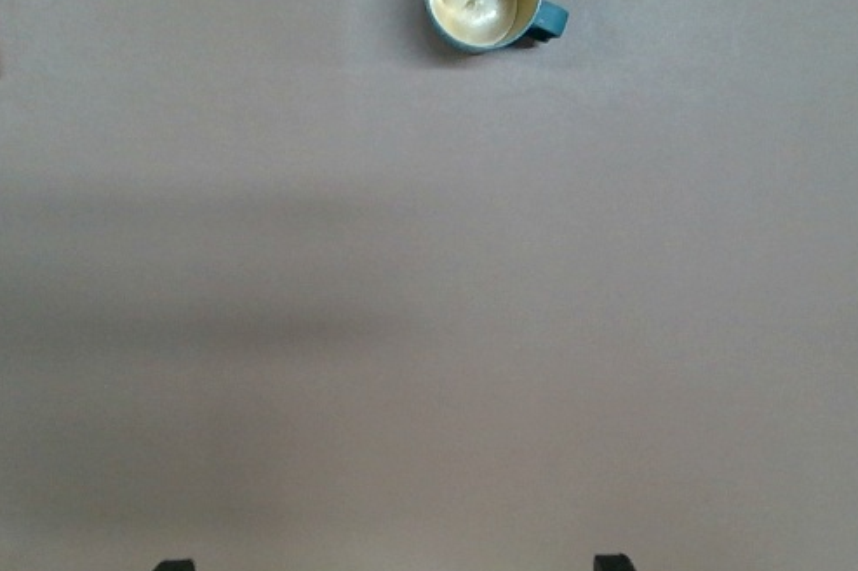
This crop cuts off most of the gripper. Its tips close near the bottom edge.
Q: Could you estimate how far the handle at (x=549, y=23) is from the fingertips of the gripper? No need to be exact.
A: My estimate: 432mm.
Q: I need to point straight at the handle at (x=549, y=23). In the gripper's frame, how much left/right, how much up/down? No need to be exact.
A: You'd move 91mm to the right and 236mm up.
